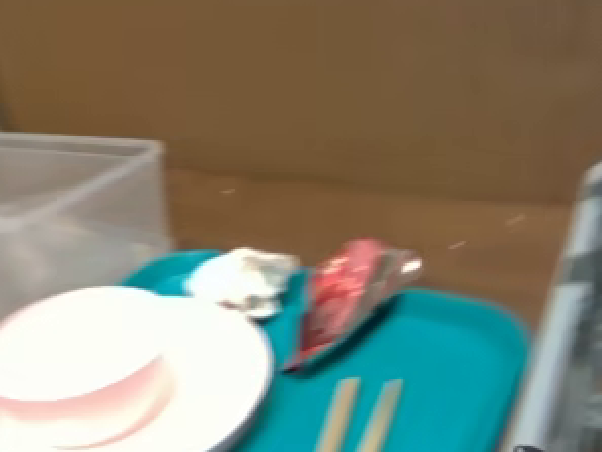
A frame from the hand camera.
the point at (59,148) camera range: 0.615 m.
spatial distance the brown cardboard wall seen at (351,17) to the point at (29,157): 0.347 m.
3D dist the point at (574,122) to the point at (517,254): 0.126 m.
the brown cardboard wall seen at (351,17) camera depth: 0.635 m.
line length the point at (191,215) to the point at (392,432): 0.370 m.
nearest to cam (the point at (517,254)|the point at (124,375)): The point at (124,375).
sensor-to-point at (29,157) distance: 0.644 m.
